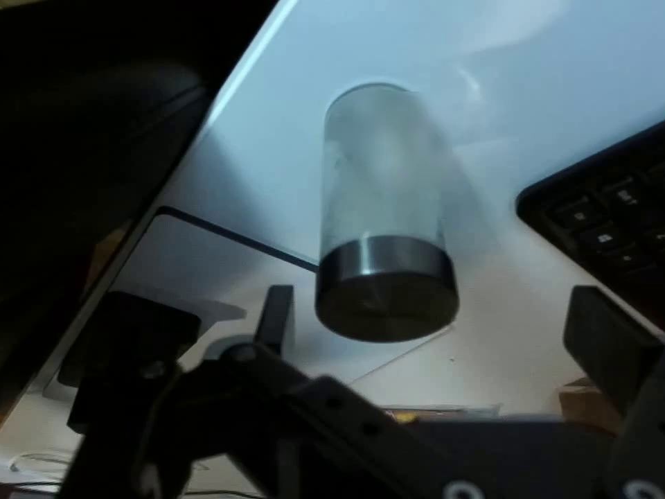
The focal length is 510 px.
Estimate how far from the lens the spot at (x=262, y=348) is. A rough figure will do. 117 millimetres
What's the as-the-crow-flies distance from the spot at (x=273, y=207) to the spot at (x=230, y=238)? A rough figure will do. 32 millimetres
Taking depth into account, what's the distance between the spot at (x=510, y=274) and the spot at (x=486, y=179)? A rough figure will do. 82 millimetres
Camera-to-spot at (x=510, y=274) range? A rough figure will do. 289 millimetres
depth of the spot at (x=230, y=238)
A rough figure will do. 260 millimetres
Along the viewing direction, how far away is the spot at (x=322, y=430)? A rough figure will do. 84 millimetres
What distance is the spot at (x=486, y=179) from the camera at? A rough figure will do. 229 millimetres
